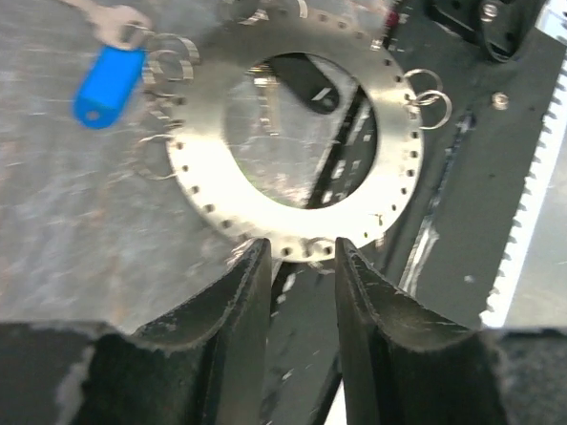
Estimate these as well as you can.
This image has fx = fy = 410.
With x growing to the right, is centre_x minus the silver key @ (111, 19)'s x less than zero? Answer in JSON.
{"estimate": "no"}
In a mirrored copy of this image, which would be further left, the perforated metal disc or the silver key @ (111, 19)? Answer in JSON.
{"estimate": "the perforated metal disc"}
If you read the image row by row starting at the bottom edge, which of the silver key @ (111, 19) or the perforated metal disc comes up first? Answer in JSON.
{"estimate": "the perforated metal disc"}
